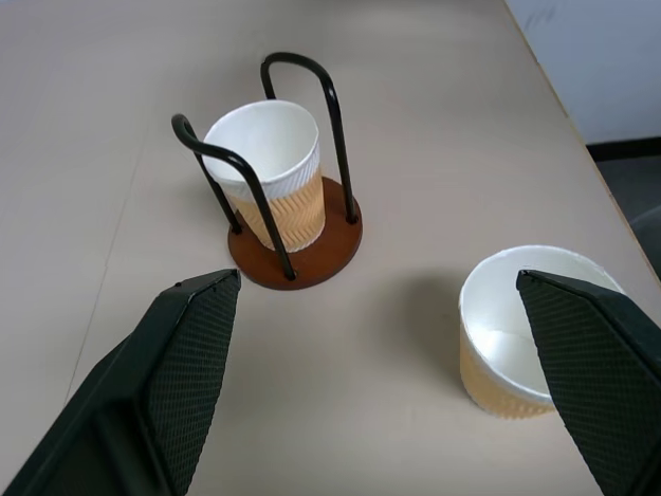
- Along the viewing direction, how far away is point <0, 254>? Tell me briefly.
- 374 mm from the camera.
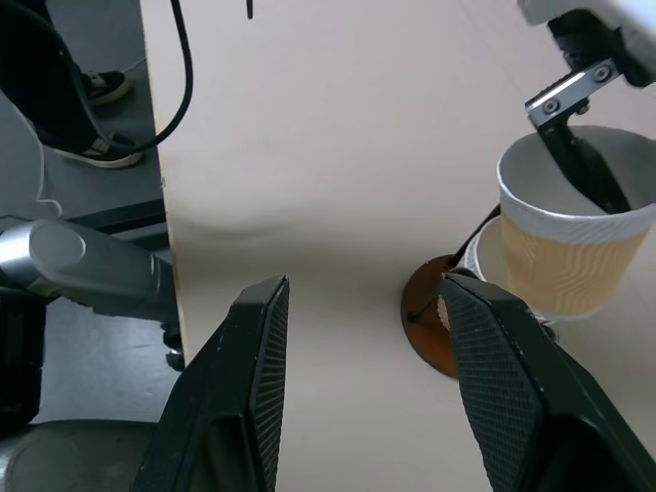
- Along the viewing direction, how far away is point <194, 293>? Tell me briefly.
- 344 mm from the camera.
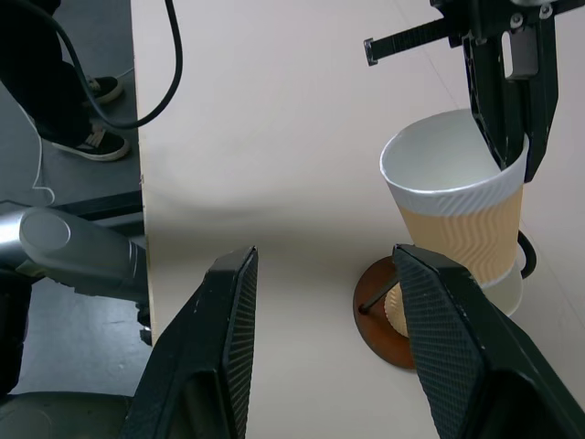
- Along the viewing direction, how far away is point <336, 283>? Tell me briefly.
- 354 mm from the camera.
